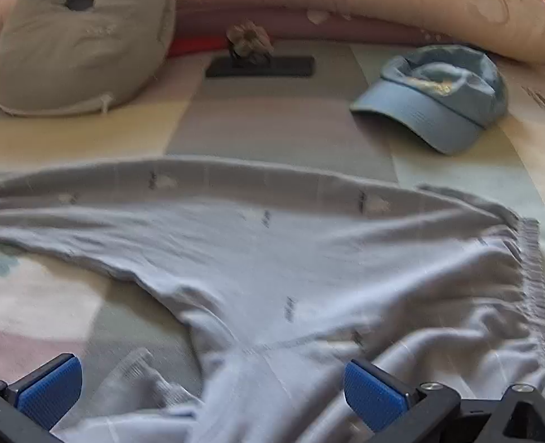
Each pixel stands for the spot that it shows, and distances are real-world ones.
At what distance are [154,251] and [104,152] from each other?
7.39 inches

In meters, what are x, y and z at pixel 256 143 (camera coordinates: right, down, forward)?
(-0.016, -0.084, 0.443)

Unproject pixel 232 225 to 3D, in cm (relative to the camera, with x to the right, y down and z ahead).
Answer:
(-3.3, 0.3, 34.8)

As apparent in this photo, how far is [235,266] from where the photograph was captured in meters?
0.313

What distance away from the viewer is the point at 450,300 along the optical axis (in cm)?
27.3

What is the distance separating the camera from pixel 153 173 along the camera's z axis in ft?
1.300

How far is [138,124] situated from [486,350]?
1.463 feet

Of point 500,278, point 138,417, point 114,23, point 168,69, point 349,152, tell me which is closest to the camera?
point 138,417

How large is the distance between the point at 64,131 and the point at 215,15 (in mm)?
356

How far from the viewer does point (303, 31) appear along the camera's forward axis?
70.9 cm

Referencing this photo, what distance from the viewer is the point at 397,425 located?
7.3 cm

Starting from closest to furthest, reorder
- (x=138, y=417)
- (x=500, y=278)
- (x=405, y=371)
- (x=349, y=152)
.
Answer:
(x=138, y=417) → (x=405, y=371) → (x=500, y=278) → (x=349, y=152)

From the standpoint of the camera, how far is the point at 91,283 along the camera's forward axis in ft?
0.999

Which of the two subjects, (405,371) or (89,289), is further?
(89,289)

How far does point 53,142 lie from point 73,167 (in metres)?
0.112

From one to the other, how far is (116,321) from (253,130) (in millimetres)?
271

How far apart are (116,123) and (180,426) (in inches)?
16.48

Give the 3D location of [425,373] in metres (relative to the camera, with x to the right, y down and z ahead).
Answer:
(0.096, 0.090, 0.230)

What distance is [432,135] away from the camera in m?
0.432

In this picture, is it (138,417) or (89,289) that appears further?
(89,289)

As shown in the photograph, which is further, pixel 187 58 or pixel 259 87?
pixel 187 58

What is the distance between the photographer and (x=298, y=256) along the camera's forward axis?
320 millimetres

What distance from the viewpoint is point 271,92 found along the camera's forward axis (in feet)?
1.779
